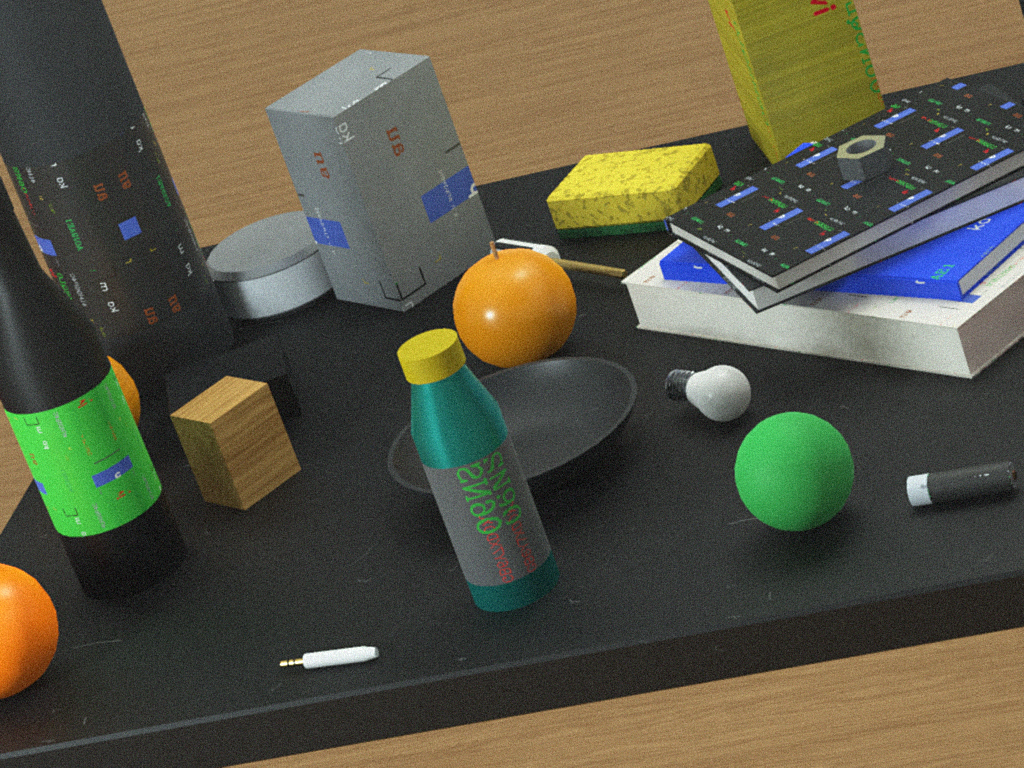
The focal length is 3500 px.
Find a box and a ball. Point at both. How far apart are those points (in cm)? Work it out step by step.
Box: at (382, 178), depth ≈ 203.6 cm
Ball: at (794, 471), depth ≈ 164.1 cm
Difference in the image plane ≈ 26.3 cm
Depth difference = 203.6 - 164.1 = 39.5 cm
Total distance = √(difference in the image plane² + depth difference²) = √(26.3² + 39.5²) = 47.5 cm
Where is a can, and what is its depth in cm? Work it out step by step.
Location: (269, 269)
Edges: (216, 289), (318, 251)
Size in the image = √((318 - 216)² + (289 - 251)²) = 109 px
Real size ≈ 6.7 cm
Depth = focal length × real size / size in the image = 3500 × 6.7 / 109 = 215.1 cm
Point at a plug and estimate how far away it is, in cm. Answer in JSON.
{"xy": [333, 657], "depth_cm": 170.1}
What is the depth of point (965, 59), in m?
3.990
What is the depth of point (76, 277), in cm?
204.7
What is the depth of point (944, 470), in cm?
168.4
